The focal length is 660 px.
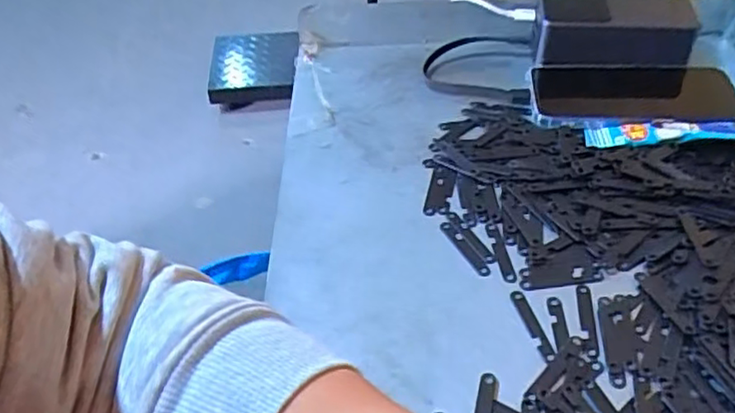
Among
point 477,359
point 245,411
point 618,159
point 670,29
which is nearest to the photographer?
point 245,411

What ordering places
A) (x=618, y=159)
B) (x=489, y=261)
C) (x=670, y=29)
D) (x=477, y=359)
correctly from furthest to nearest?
(x=670, y=29)
(x=618, y=159)
(x=489, y=261)
(x=477, y=359)

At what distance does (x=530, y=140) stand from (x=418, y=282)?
163mm

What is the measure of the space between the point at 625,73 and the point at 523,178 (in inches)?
6.68

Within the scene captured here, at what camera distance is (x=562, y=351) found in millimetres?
368

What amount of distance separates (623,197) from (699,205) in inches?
1.86

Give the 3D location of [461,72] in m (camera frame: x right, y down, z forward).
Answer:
(0.084, -0.120, 0.589)

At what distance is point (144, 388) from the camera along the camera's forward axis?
0.280 m

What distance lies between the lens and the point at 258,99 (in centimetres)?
181.5

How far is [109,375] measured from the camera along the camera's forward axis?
293 millimetres

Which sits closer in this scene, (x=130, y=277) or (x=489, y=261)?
(x=130, y=277)

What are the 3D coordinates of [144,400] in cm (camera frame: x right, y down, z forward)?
(-9.4, 8.2, 27.8)

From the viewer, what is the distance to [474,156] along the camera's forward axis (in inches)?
19.33

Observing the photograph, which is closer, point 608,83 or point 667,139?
point 667,139

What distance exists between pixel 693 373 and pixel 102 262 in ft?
1.018

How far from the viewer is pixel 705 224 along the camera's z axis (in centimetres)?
42.1

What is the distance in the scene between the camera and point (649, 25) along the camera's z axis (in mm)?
540

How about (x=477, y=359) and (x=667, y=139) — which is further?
(x=667, y=139)

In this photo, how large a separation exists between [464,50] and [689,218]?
0.825ft

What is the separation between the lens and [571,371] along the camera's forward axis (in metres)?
0.359

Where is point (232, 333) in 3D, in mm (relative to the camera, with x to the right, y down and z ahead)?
(-60, 57, 294)

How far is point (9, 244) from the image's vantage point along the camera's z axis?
27.8 centimetres

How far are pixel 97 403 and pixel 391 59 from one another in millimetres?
395
